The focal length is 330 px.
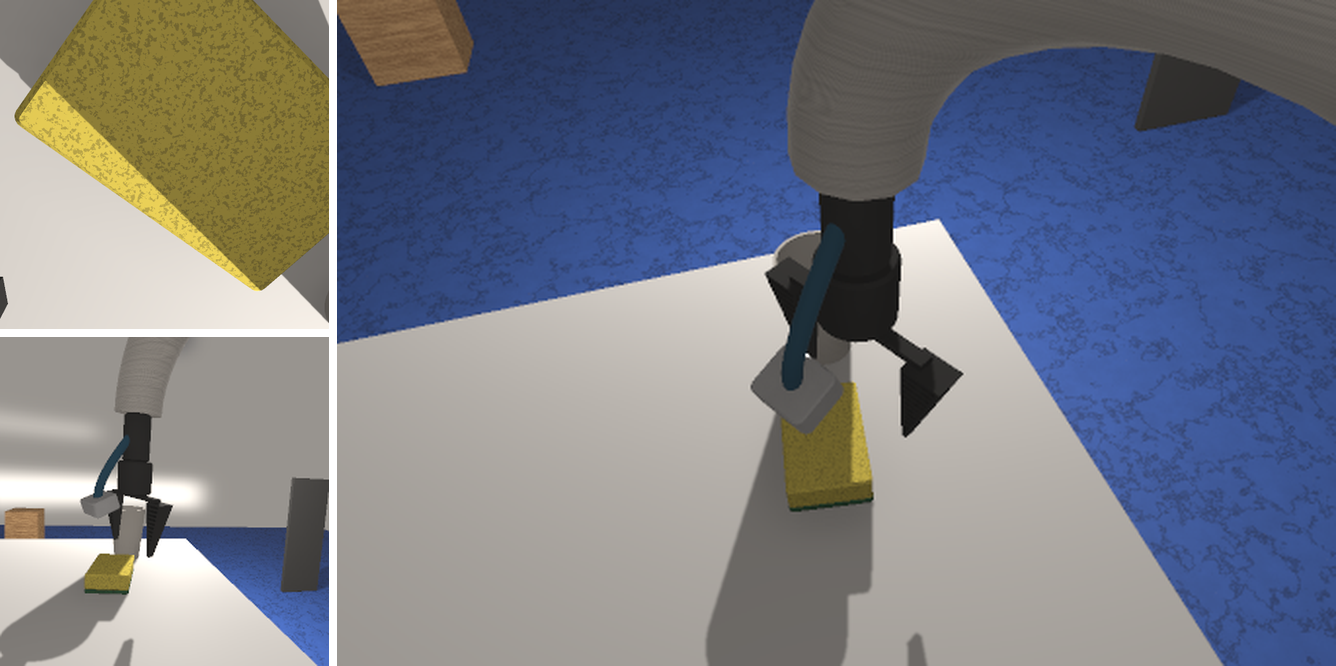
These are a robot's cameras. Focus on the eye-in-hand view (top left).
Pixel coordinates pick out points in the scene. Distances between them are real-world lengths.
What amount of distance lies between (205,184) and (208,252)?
2.6cm

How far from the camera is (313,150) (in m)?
0.10

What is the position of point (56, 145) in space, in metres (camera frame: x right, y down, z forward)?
(-0.032, -0.006, 0.098)

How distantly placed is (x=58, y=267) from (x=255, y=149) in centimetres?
10.3

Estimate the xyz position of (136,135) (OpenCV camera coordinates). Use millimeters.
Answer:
(-8, -8, 97)

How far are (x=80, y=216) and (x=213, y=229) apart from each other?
60 mm

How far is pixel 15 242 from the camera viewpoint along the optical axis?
14.5 cm

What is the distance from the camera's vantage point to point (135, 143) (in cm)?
9.8

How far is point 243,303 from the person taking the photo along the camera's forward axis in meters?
0.16

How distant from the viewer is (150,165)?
0.10 metres

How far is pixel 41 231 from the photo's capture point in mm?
143

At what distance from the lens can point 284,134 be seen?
9.9 centimetres

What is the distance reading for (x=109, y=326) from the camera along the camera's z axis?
16.5cm

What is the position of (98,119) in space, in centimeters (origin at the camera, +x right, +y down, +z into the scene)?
(-1.9, -1.3, 9.5)

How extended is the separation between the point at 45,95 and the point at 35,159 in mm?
46

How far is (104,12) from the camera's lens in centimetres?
8.5
